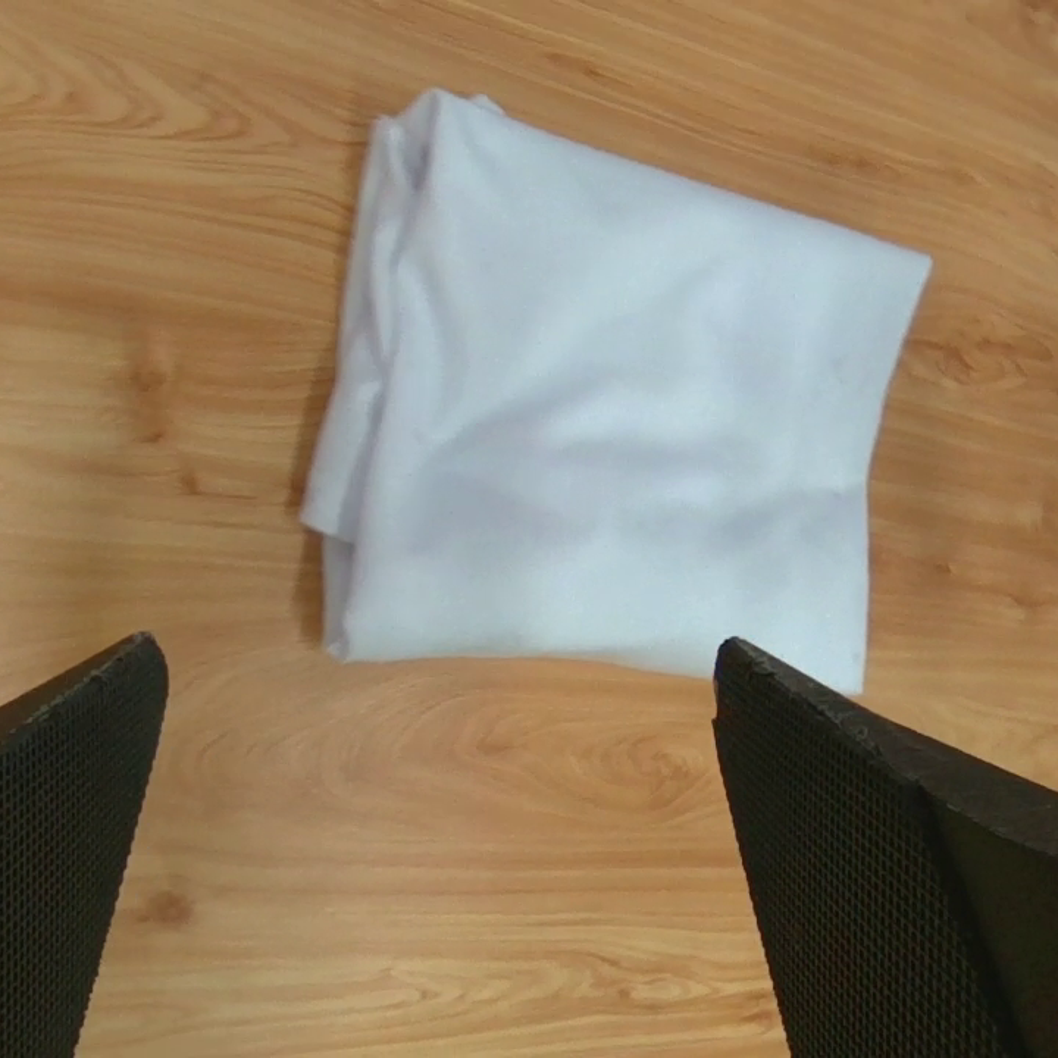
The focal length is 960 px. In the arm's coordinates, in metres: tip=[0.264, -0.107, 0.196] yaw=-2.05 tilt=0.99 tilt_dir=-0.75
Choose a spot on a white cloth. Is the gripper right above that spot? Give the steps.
White cloth: at (622, 332)
Where the gripper would land: (231, 623)
Offset right in the picture ≈ 0.132 m
Offset up in the picture ≈ 0.107 m
Picture right, in the arm's axes = (cos(yaw), sin(yaw)) = (cos(-2.05), sin(-2.05)) = (-0.461, -0.887)
Picture up, in the arm's axes = (-sin(yaw), cos(yaw)) = (0.887, -0.461)
Move = offset right × picture right + offset up × picture up = 0.132 × (-0.461, -0.887) + 0.107 × (0.887, -0.461) = (0.034, -0.166) m
Target = tip + move = (0.264, -0.107) + (0.034, -0.166) = (0.298, -0.273) m
Length of the move = √(0.034² + (-0.166)²) = 0.169 m
Lined up (within 0.02 m)? 0.169 ≥ 0.02, so no
